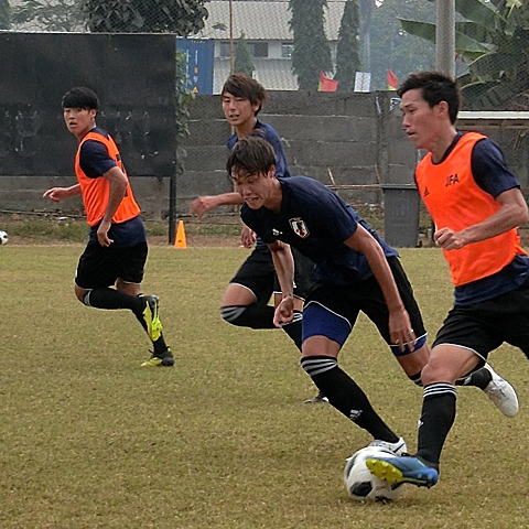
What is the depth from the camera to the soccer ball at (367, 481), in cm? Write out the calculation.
Opposite edges: (345, 487), (401, 487)
Real size across the view ~ 21.8 cm
Size in the image = 401 - 345 = 56 px
Focal length ~ 2370 px
Distance from the camera = focal length * real size / size in the image = 2370 * 21.8 / 56 = 922.6 cm
